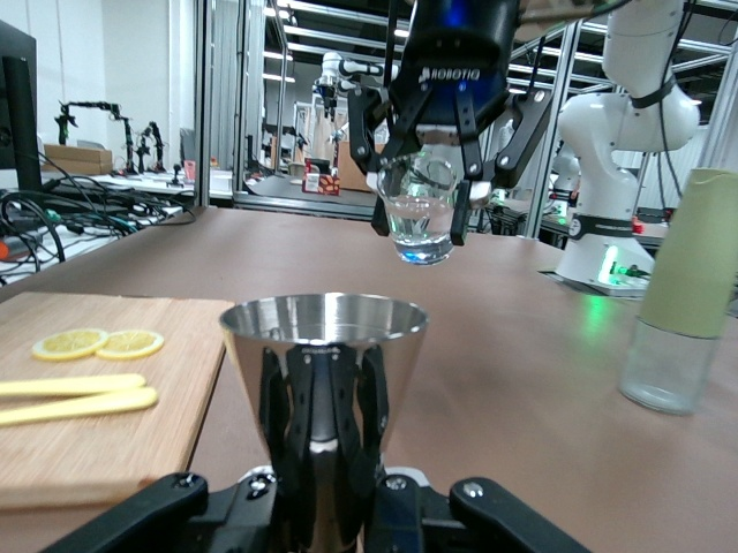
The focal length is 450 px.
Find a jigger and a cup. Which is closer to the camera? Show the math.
Jigger: at (324, 347), depth ~ 9.0 cm
Cup: at (422, 218), depth ~ 30.3 cm
Comparison: 9.0 < 30.3
Closer to the camera: jigger
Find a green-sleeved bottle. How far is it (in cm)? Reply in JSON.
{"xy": [687, 288], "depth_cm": 40.9}
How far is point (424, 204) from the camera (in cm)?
29.4
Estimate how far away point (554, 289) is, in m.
0.902
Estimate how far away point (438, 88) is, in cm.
32.5
